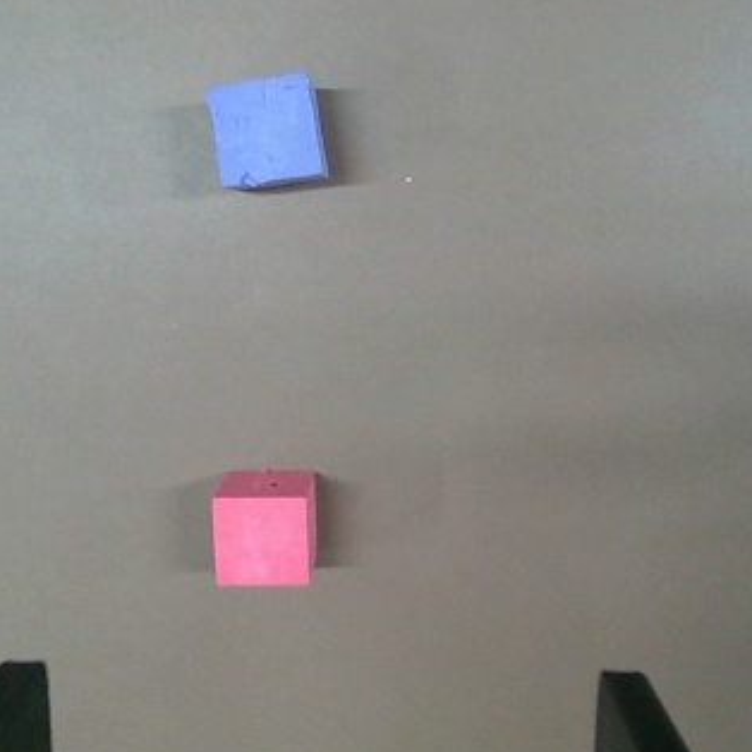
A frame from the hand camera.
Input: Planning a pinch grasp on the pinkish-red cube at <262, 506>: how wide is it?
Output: 0.065 m.
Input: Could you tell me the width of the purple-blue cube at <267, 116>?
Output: 0.061 m.
